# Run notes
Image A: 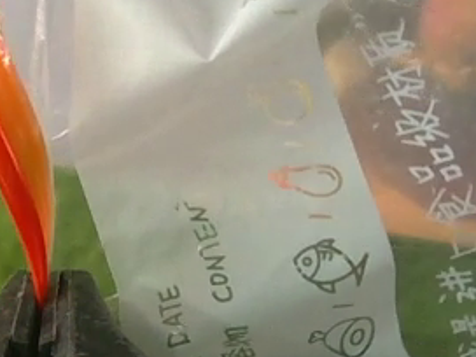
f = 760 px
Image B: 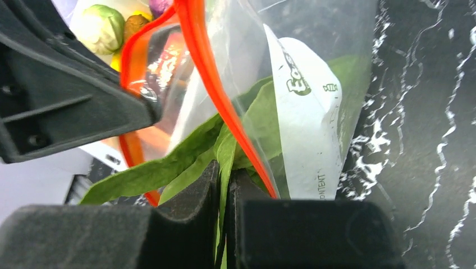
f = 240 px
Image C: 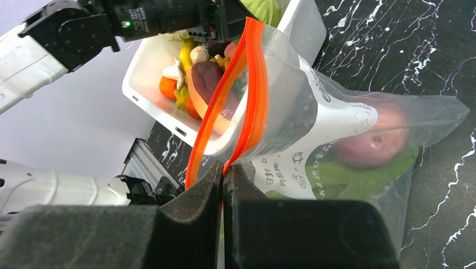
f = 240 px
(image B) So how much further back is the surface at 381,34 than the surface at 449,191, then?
The surface at 381,34 sits 6.6 cm further back.
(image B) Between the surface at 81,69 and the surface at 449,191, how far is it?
They're about 32.7 cm apart.
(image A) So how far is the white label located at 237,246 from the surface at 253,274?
My estimate is 0.7 cm.
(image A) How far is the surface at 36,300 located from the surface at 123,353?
Looks like 4.0 cm.
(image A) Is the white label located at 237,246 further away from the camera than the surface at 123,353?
Yes.
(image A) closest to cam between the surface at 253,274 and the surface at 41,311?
Pretty sure it's the surface at 41,311.
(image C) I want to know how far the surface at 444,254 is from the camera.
About 27.7 cm.
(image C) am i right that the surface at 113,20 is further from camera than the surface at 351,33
No.
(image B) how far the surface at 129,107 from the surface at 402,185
Roughly 28.0 cm.
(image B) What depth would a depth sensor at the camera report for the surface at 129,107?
I'd say 12.6 cm.
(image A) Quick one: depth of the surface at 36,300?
I'd say 13.4 cm.
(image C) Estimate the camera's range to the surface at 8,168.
35.8 cm from the camera.
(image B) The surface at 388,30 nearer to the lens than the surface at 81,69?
No.
